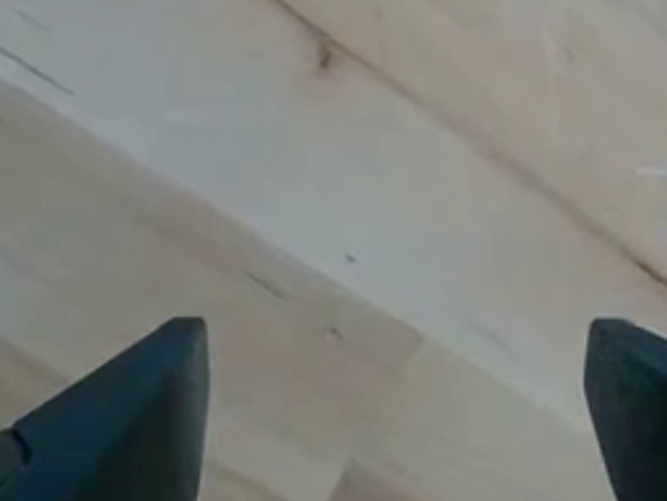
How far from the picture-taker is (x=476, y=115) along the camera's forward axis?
0.187 m

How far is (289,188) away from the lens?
17.9 centimetres

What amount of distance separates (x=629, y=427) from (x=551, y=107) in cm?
10.8

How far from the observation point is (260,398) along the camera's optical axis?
0.176 m

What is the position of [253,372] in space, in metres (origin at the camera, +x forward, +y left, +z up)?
(0.176, 0.017, -0.025)

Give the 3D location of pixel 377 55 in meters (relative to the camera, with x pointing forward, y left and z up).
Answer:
(0.183, -0.010, 0.043)

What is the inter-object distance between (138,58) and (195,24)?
14 millimetres

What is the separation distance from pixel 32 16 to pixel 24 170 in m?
0.031

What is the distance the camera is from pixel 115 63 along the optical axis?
17.3 centimetres

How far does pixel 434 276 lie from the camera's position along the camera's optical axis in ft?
0.604

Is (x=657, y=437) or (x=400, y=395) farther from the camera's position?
(x=400, y=395)

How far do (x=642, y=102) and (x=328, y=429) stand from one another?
0.340 ft

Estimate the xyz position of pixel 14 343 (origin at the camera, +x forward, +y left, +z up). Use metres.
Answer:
(0.168, 0.063, -0.018)

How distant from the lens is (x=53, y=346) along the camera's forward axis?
0.169m

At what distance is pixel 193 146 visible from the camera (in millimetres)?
175

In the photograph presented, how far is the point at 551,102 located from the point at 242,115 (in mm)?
70

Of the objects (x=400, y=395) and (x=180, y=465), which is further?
(x=400, y=395)

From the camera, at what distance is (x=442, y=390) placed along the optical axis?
0.184 meters

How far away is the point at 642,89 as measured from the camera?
19.4 cm

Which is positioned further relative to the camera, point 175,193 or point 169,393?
point 175,193

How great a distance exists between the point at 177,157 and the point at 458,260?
6.4 centimetres
